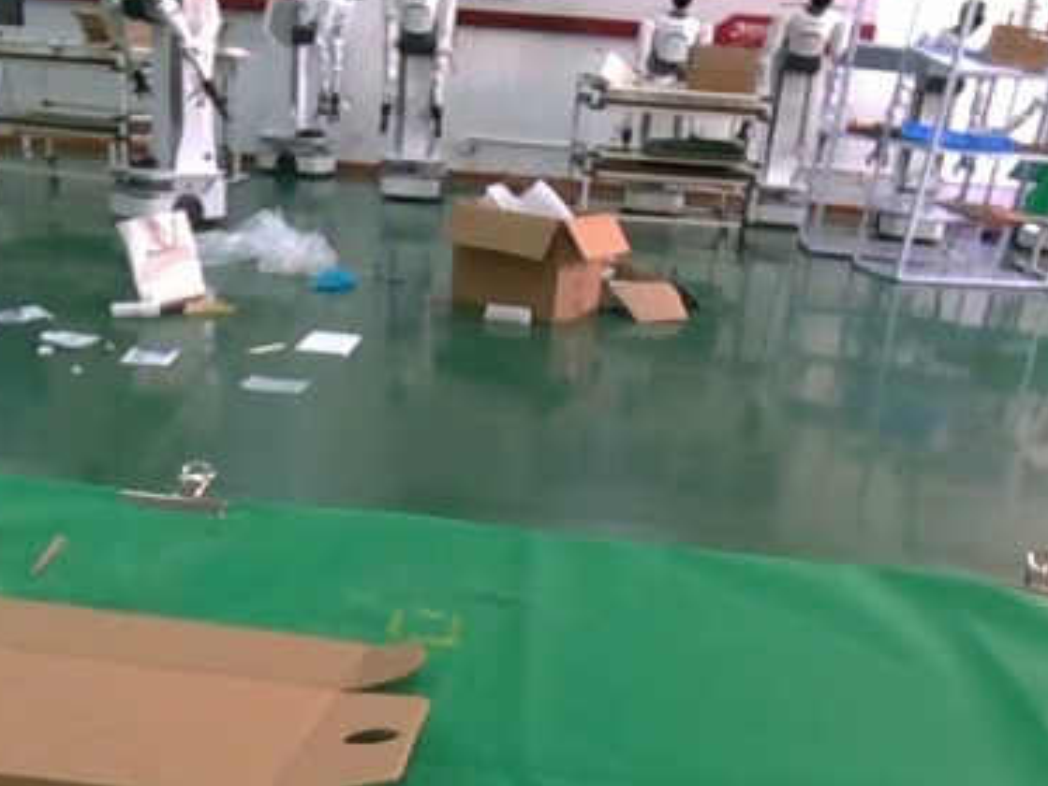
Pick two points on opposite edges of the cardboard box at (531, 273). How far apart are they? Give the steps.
Actual size ≈ 32.4 cm
Edges: (528, 306), (537, 216)
Size in the image = √((537 − 528)² + (306 − 216)²) = 90 px
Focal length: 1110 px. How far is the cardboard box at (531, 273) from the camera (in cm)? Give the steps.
Distance from the camera = focal length × actual size ÷ size in the image = 1110 × 32.4 ÷ 90 = 399.6 cm
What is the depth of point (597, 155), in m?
5.285
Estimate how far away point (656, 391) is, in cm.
353.8
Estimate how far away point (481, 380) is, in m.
3.506
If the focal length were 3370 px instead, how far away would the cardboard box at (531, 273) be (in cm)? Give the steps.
Distance from the camera = focal length × actual size ÷ size in the image = 3370 × 32.4 ÷ 90 = 1213.2 cm
